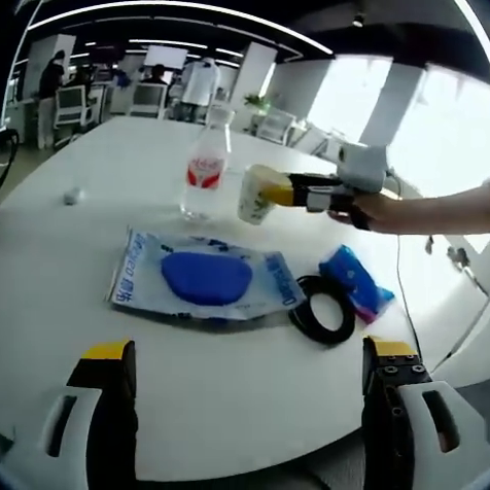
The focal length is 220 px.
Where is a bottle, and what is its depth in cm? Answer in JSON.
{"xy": [211, 152], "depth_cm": 26.2}
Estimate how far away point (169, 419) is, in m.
0.131
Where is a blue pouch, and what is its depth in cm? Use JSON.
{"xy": [371, 299], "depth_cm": 29.2}
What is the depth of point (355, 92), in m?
2.633
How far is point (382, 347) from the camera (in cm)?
8.2
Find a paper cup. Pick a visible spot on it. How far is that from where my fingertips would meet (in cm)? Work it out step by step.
Where the fingertips would meet: at (237, 333), depth ≈ 12.4 cm
Paper cup: at (260, 176), depth ≈ 30.1 cm
Ahead = object depth − fingertip depth = 30.1 − 12.4 = 17.7 cm
Right of the fingertips ≈ 2.9 cm
Down from the fingertips ≈ -15.5 cm
Distance = √(ahead² + right² + down²) = √(17.7² + 2.9² + (-15.5)²) = 23.7 cm
